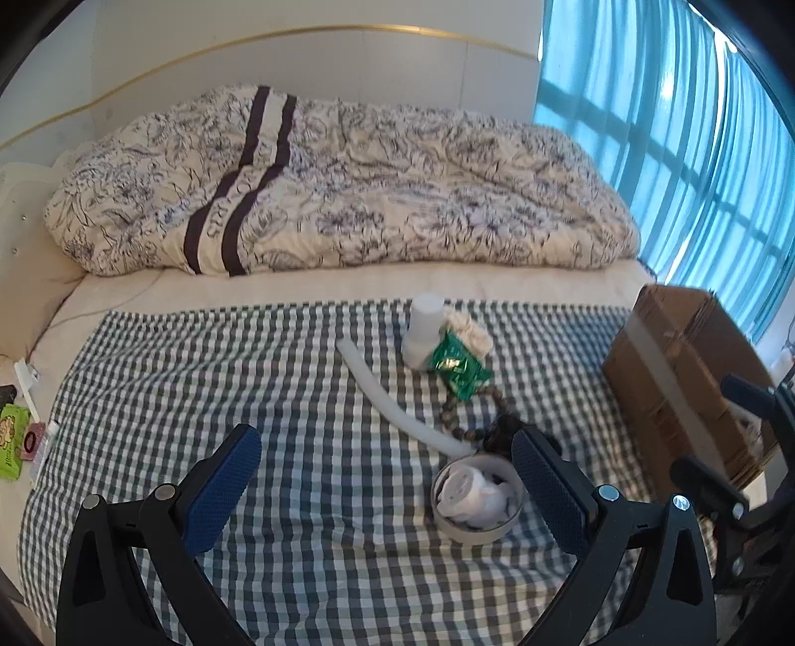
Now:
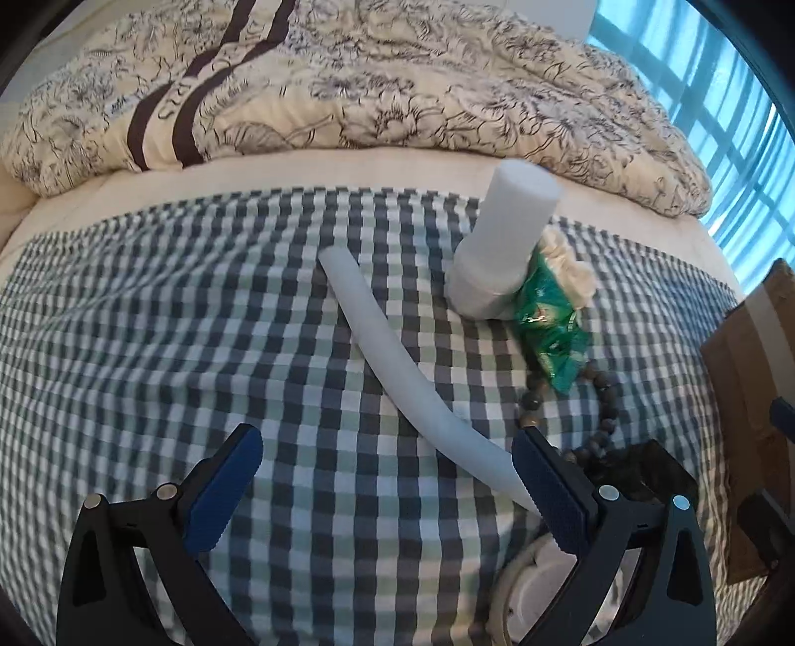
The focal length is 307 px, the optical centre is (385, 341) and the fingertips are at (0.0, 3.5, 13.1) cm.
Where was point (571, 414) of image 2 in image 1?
[474, 412]
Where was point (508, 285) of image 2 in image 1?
[429, 351]
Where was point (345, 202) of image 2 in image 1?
[347, 312]
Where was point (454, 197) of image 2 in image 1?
[410, 301]
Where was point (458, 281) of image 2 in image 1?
[406, 352]
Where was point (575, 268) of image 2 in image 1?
[477, 335]
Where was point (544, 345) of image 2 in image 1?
[452, 379]
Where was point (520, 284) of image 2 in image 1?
[435, 350]
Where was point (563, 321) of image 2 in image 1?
[460, 366]
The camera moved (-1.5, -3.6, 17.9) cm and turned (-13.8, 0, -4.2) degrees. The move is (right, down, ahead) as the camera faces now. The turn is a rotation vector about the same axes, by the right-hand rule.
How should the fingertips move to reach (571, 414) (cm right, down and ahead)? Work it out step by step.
Same point in image 1: (474, 412)
Lens distortion: too large to triangulate
Depth ≈ 15.6 cm
Right of the camera ≈ 11.2 cm
Down from the camera ≈ 4.4 cm
Offset = (right, down, depth) - fingertips = (11.2, 4.4, 15.6) - (0.0, 3.5, 13.1) = (11.2, 0.9, 2.5) cm
If I closed now, would that point be between the fingertips? no
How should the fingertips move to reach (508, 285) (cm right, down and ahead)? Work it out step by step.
Same point in image 1: (429, 351)
Lens distortion: too large to triangulate
Depth ≈ 14.7 cm
Right of the camera ≈ 6.3 cm
Down from the camera ≈ -2.9 cm
Offset = (right, down, depth) - fingertips = (6.3, -2.9, 14.7) - (0.0, 3.5, 13.1) = (6.3, -6.4, 1.6) cm
If I closed now, would that point be between the fingertips? no
